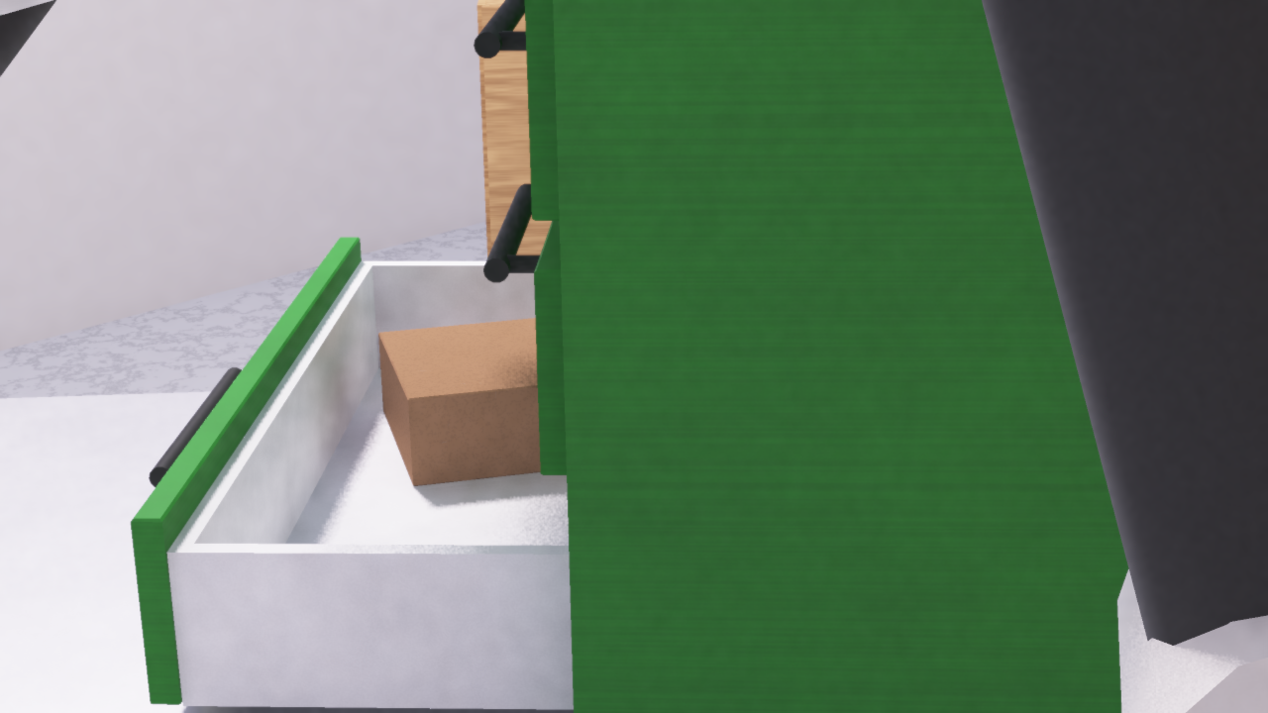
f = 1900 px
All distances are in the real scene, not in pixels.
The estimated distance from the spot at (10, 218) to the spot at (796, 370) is 3.517 meters.
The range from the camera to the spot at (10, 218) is 3.889 meters.
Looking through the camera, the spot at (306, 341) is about 0.943 meters away.
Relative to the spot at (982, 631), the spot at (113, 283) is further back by 3.426 meters.
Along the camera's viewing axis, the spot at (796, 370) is 0.648 meters out.
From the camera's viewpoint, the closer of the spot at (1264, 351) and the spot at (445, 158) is the spot at (1264, 351).
